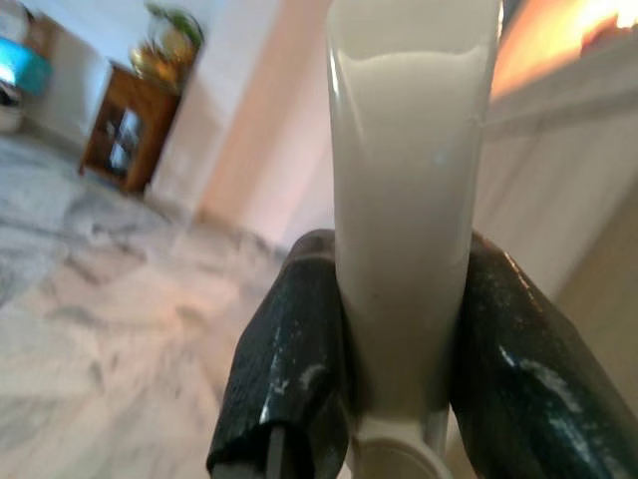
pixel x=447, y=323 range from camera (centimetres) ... 6.0
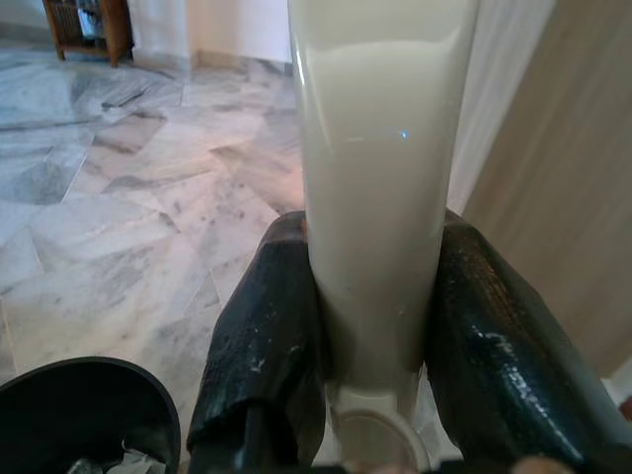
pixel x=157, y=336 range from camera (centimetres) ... 91.9
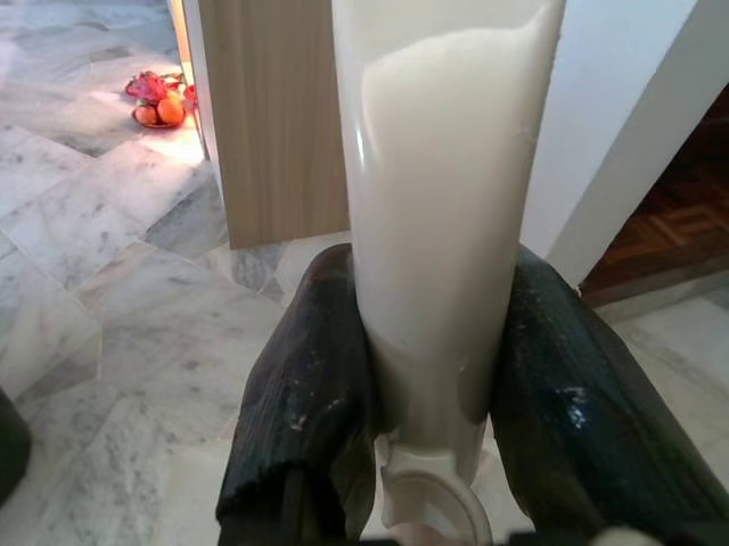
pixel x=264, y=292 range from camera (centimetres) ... 102.0
